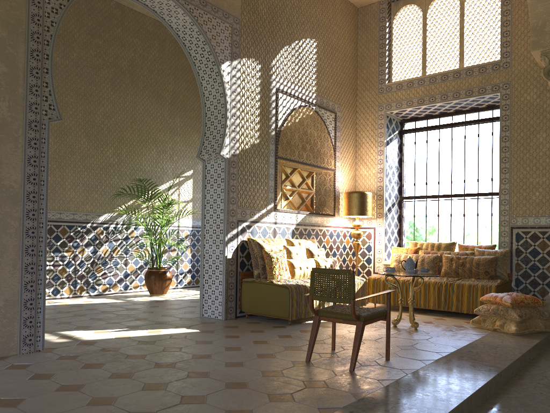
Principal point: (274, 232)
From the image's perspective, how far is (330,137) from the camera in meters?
12.0

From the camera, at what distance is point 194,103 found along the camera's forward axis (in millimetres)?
15176

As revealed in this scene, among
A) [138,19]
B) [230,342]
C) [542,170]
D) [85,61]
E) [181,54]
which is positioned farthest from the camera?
[181,54]

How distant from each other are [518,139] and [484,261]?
112 inches

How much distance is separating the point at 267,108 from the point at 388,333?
5766mm

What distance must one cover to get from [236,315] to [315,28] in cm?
710

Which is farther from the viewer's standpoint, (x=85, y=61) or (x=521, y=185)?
(x=85, y=61)

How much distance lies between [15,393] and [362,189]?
32.8 ft

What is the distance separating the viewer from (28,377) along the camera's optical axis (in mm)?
5200

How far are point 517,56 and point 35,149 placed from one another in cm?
996

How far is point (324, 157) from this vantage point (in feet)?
38.8

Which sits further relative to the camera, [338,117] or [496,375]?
[338,117]

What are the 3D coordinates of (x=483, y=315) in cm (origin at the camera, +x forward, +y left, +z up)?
(876, -384, -152)

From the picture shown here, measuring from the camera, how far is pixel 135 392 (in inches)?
188

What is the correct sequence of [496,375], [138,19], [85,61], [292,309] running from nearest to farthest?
1. [496,375]
2. [292,309]
3. [85,61]
4. [138,19]

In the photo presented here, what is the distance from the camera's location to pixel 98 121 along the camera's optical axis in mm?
12578

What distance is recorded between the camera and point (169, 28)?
884 centimetres

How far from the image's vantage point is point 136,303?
37.2ft

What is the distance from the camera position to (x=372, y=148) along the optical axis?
12751 mm

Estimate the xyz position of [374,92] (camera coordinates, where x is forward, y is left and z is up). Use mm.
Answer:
(12750, -2671, 3772)

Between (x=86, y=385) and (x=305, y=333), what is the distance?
12.9 feet

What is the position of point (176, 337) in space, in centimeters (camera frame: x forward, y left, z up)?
(745, 154, -163)

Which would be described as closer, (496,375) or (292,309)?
(496,375)
